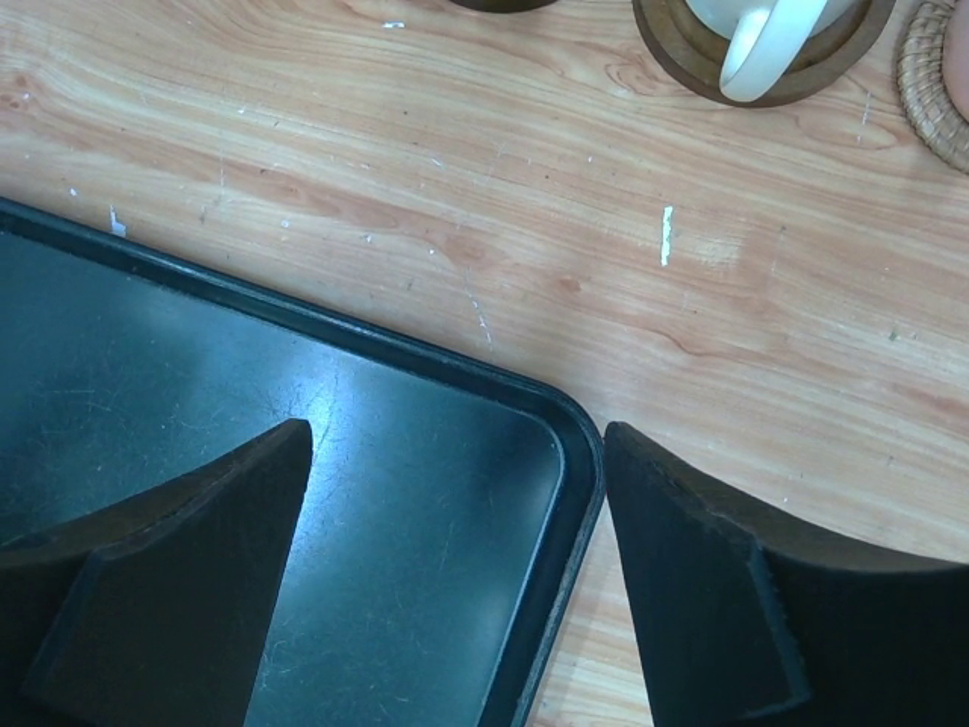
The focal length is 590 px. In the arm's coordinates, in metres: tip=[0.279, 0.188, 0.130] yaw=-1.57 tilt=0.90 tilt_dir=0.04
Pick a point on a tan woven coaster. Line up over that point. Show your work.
Tan woven coaster: pixel (939, 91)
Spot straight below the gripper: (477, 413)
Offset right in the image ~ 0.196 m
Offset up in the image ~ 0.137 m
Image right, in the arm's axes = (cos(yaw), sin(yaw)) = (cos(-1.57), sin(-1.57)) = (0.001, -1.000)
Image up, in the arm's axes = (-sin(yaw), cos(yaw)) = (1.000, 0.001)
Move = offset right * image right + offset up * image up = 0.196 * (0.001, -1.000) + 0.137 * (1.000, 0.001) = (0.137, -0.196) m
Goal = tip + move = (0.279, 0.188) + (0.137, -0.196) = (0.416, -0.008) m
Length of the move = sqrt(0.137**2 + (-0.196)**2) = 0.239 m
Already lined up (within 0.02 m)? 0.239 >= 0.02, so no
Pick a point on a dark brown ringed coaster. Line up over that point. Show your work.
Dark brown ringed coaster: pixel (666, 52)
Spot straight below the gripper: (477, 413)
Offset right in the image ~ 0.082 m
Offset up in the image ~ 0.155 m
Image right, in the arm's axes = (cos(yaw), sin(yaw)) = (cos(-1.57), sin(-1.57)) = (0.001, -1.000)
Image up, in the arm's axes = (-sin(yaw), cos(yaw)) = (1.000, 0.001)
Move = offset right * image right + offset up * image up = 0.082 * (0.001, -1.000) + 0.155 * (1.000, 0.001) = (0.155, -0.082) m
Goal = tip + move = (0.279, 0.188) + (0.155, -0.082) = (0.434, 0.106) m
Length of the move = sqrt(0.155**2 + (-0.082)**2) = 0.175 m
Already lined up (within 0.02 m)? 0.175 >= 0.02, so no
